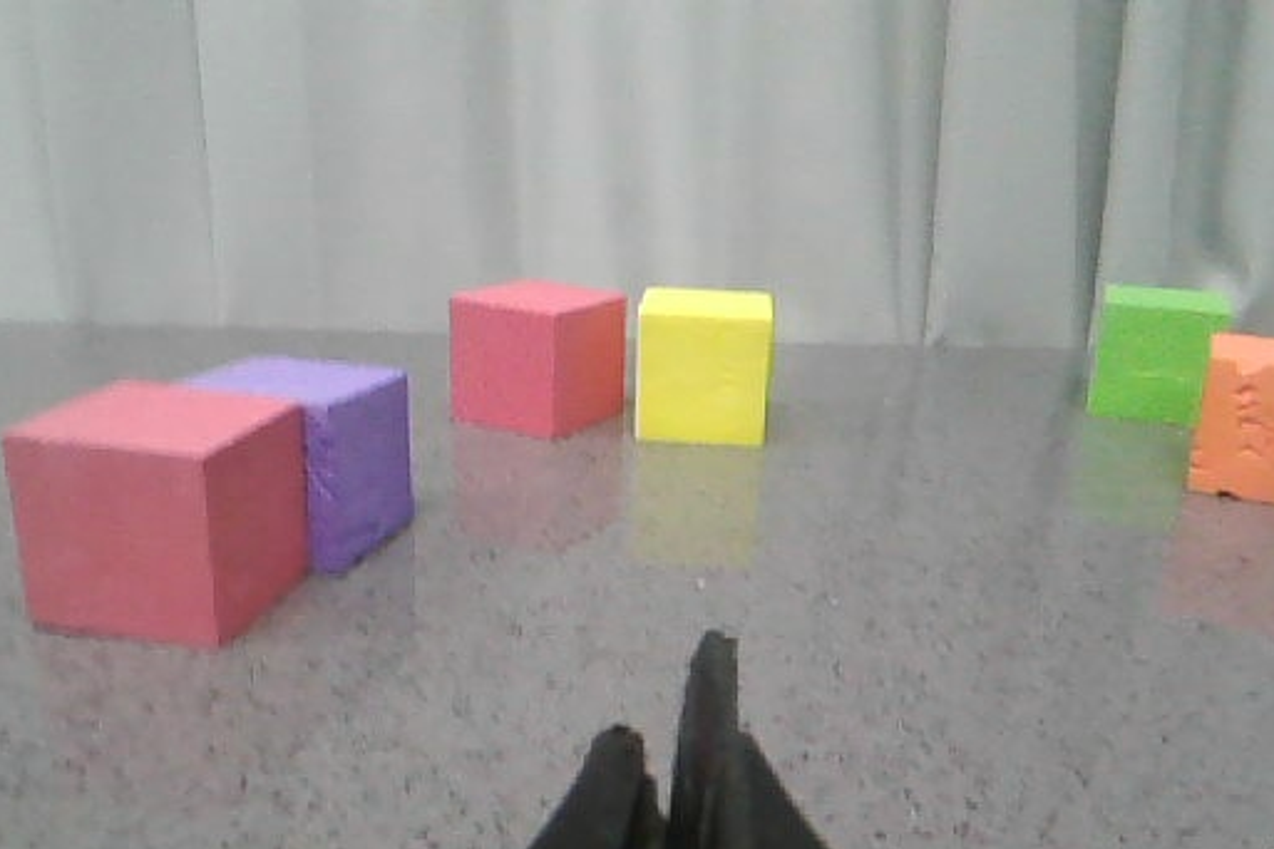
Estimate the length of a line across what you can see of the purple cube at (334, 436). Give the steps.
True size ≈ 7.2 cm
Edges: (281, 359), (398, 528)
Apparent size = √((398 - 281)² + (528 - 359)²) = 206 px
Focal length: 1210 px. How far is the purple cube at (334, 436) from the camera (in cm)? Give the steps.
Depth = focal length × true size / apparent size = 1210 × 7.2 / 206 = 42.3 cm
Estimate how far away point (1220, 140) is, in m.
0.772
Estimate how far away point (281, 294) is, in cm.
75.3
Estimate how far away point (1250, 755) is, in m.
0.323
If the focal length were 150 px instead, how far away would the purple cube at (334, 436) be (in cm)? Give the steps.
Depth = focal length × true size / apparent size = 150 × 7.2 / 206 = 5.2 cm
